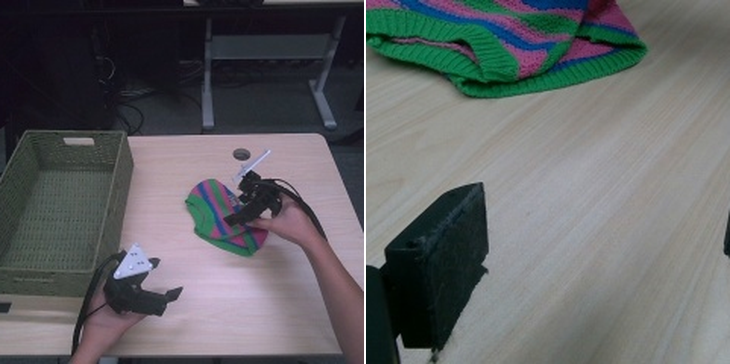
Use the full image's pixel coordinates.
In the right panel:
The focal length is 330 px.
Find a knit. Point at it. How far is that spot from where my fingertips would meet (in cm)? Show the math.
Where the fingertips would meet: at (608, 200), depth ≈ 11.2 cm
Knit: at (500, 38), depth ≈ 22.9 cm
Forward = object depth - fingertip depth = 22.9 - 11.2 = 11.7 cm
Right of the fingertips ≈ -6.4 cm
Down from the fingertips ≈ -10.7 cm
Distance = sqrt(forward^2 + right^2 + down^2) = sqrt(11.7^2 + (-6.4)^2 + (-10.7)^2) = 17.1 cm
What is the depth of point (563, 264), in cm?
15.4
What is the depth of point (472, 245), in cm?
8.5
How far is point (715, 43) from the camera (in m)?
0.282
